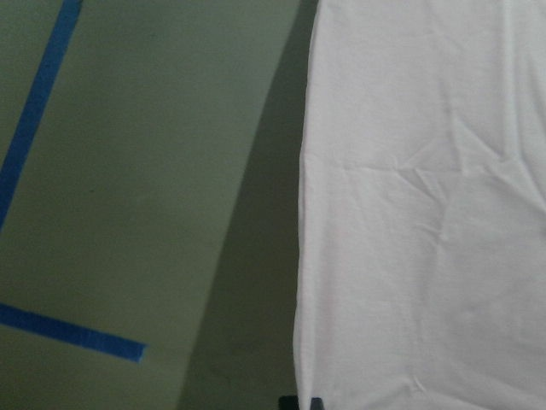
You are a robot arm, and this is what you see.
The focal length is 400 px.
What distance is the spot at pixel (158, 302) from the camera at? Its depth is about 7.9 in.
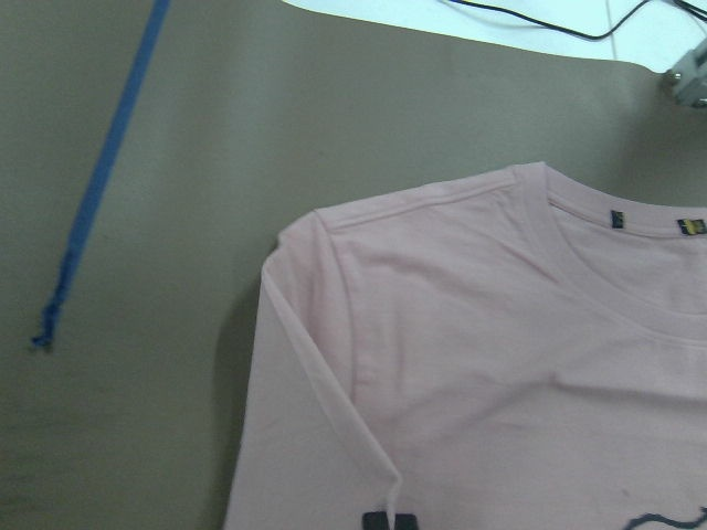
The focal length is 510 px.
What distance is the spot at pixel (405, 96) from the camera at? Its depth is about 13.4 in.
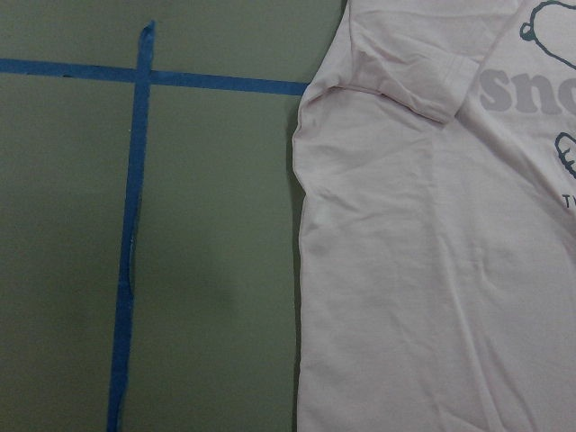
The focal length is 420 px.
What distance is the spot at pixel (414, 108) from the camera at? Its depth is about 11.8 in.
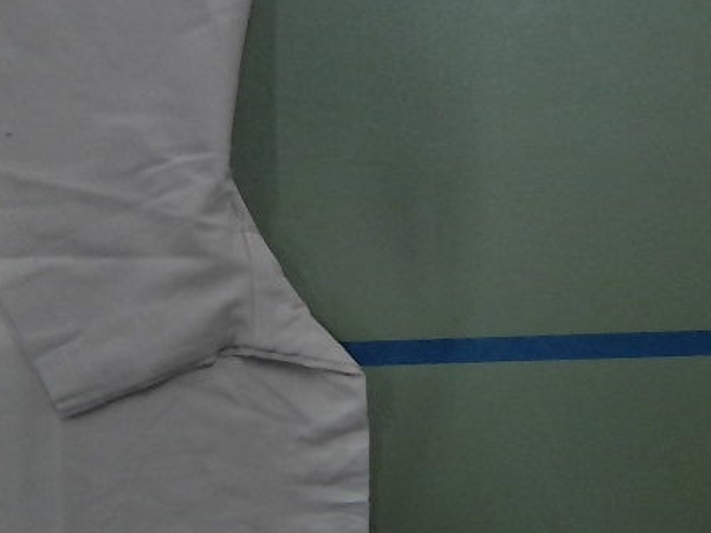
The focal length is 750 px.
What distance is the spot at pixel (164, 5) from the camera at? Its depth is about 11.6 in.
